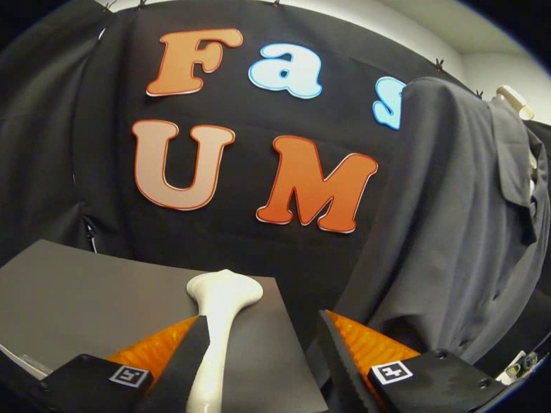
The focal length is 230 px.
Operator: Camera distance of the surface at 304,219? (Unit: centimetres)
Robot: 84
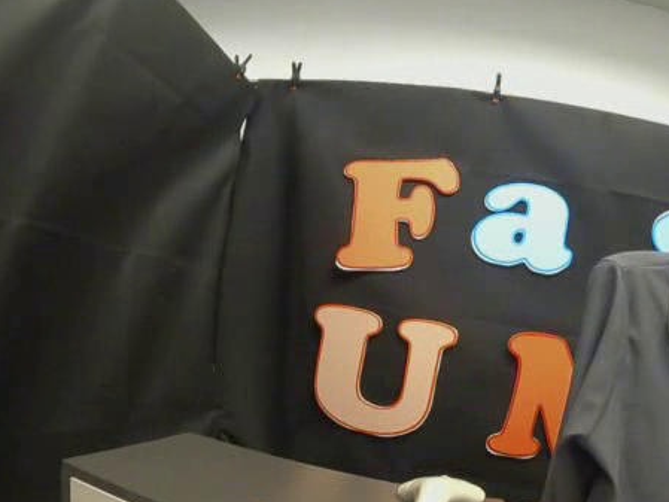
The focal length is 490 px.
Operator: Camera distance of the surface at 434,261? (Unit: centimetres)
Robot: 117
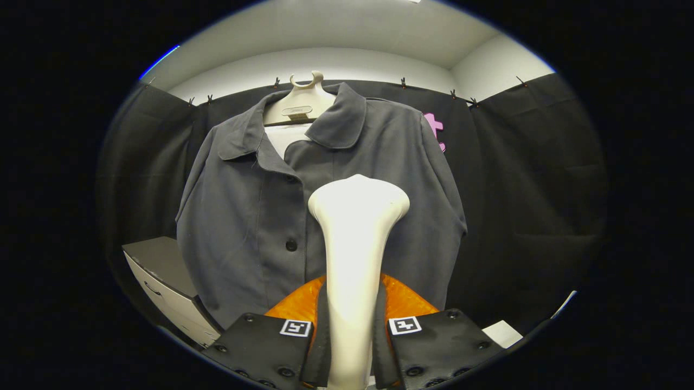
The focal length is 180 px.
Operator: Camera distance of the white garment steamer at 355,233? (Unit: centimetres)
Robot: 13
